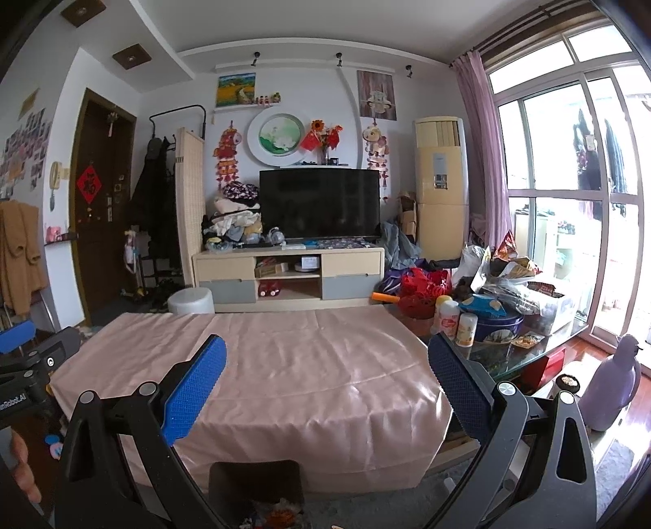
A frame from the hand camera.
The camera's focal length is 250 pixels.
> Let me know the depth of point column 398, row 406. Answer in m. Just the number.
0.39
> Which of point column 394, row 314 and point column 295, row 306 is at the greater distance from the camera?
point column 295, row 306
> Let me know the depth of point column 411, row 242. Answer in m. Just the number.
2.02
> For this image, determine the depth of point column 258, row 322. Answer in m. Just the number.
0.76
